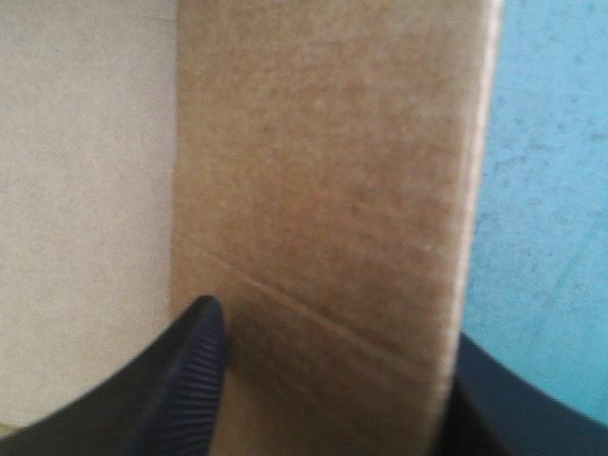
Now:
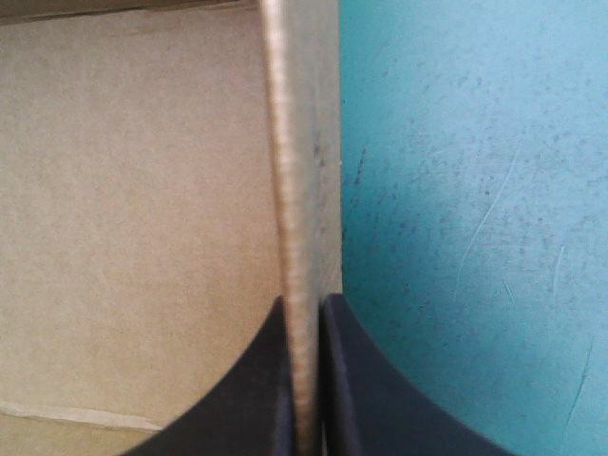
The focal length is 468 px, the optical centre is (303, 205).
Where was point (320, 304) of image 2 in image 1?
on the gripper
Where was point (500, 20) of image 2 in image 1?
out of view
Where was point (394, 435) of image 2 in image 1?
on the gripper
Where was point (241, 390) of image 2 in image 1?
on the gripper
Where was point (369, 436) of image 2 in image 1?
on the gripper
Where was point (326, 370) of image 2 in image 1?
on the gripper
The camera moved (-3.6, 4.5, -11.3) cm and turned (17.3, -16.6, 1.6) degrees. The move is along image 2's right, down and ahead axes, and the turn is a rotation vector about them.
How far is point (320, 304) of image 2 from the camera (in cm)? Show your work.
Same point in image 1: it moves with the camera, so can't triangulate
Estimated depth ≈ 10.6 cm
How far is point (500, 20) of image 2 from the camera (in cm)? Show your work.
Same point in image 1: out of view, so can't triangulate
Estimated depth ≈ 29.8 cm
